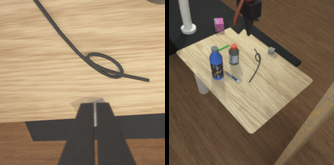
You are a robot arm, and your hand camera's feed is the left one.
Prompt: I need to know which of the spot at (50, 163) and the spot at (134, 67) is farther from the camera.
Response: The spot at (50, 163)

Prompt: In this picture, how far from the camera is the spot at (34, 130)? A rough figure will do.
Response: Roughly 0.39 m

Prompt: What's the camera depth reading for the spot at (119, 85)? A rough figure will do.
Response: Roughly 0.30 m

